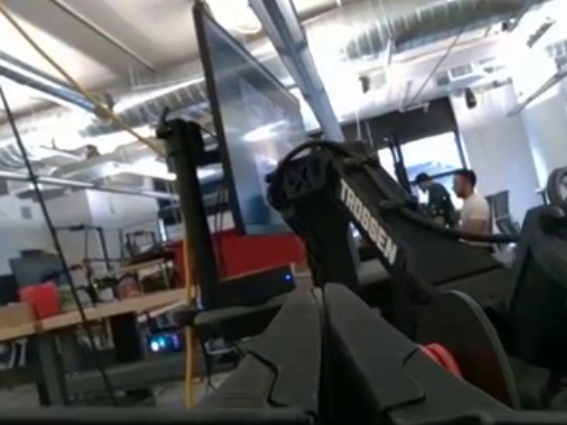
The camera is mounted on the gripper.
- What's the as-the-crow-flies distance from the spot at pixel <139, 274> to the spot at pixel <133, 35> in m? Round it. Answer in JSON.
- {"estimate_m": 2.5}
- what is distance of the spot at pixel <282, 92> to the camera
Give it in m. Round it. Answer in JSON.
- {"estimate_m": 1.4}
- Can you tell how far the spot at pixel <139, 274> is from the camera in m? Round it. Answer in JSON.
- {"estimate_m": 2.6}
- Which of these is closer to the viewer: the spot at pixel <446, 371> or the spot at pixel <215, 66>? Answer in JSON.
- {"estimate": "spot at pixel <446, 371>"}
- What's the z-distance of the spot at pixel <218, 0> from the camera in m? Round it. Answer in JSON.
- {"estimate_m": 4.0}
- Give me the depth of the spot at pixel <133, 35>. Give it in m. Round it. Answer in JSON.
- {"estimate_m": 4.2}
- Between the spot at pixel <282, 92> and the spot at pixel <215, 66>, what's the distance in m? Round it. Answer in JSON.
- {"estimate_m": 0.5}
